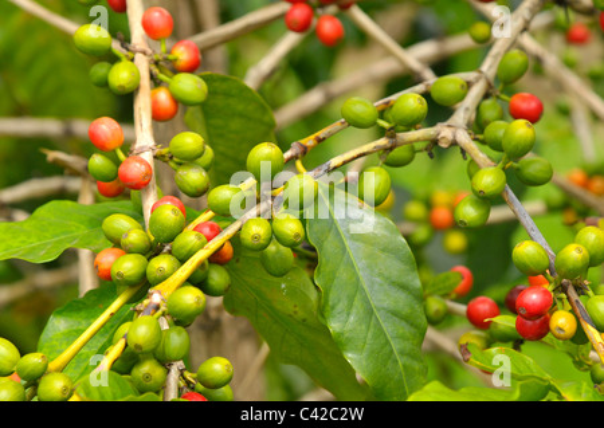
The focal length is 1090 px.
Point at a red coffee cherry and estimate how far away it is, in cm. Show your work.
Pixel: (533, 302)
Edge pixels: (516, 311), (550, 293)
Apparent size = sqrt((550 - 516)**2 + (311 - 293)**2) = 38 px
Real size ~ 1.4 cm
Depth = focal length * real size / apparent size = 1090 * 1.4 / 38 = 40.2 cm
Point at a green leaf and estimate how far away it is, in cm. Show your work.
Pixel: (369, 293)
Edge pixels: (321, 183), (404, 397)
Apparent size = sqrt((404 - 321)**2 + (397 - 183)**2) = 230 px
Real size ~ 8.7 cm
Depth = focal length * real size / apparent size = 1090 * 8.7 / 230 = 41.2 cm
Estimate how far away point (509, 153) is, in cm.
42.3
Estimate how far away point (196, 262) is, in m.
0.388
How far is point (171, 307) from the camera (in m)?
0.379
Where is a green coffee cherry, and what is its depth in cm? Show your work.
Pixel: (188, 89)
Edge pixels: (171, 81), (207, 95)
Apparent size = sqrt((207 - 171)**2 + (95 - 81)**2) = 39 px
Real size ~ 1.6 cm
Depth = focal length * real size / apparent size = 1090 * 1.6 / 39 = 44.7 cm
